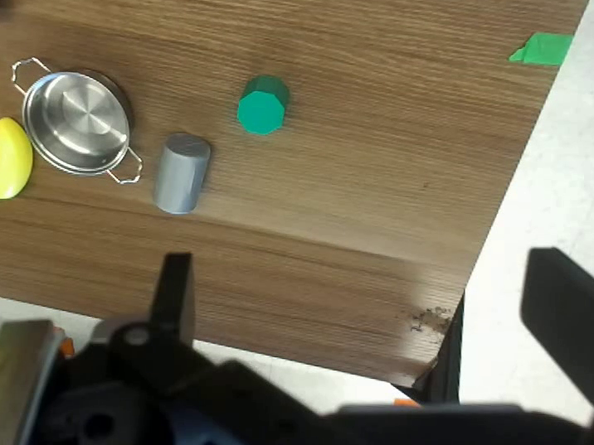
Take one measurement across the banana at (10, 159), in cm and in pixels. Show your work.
Actual size ~ 7.5 cm
Edges: (3, 198), (18, 123)
Size in the image = sqrt((18 - 3)**2 + (198 - 123)**2) = 76 px
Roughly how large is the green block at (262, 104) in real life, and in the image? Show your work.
Actual size ~ 5.1 cm
Edges: (254, 134), (270, 76)
Size in the image = sqrt((270 - 254)**2 + (134 - 76)**2) = 60 px
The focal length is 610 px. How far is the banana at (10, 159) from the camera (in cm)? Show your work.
Distance from the camera = focal length * actual size / size in the image = 610 * 7.5 / 76 = 60.2 cm
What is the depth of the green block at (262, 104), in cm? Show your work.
Distance from the camera = focal length * actual size / size in the image = 610 * 5.1 / 60 = 51.9 cm
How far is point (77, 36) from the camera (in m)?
0.528
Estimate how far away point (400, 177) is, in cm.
55.0
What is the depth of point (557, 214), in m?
1.341
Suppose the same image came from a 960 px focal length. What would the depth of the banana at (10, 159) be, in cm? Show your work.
Distance from the camera = focal length * actual size / size in the image = 960 * 7.5 / 76 = 94.7 cm
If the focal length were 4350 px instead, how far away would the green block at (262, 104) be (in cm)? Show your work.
Distance from the camera = focal length * actual size / size in the image = 4350 * 5.1 / 60 = 369.8 cm
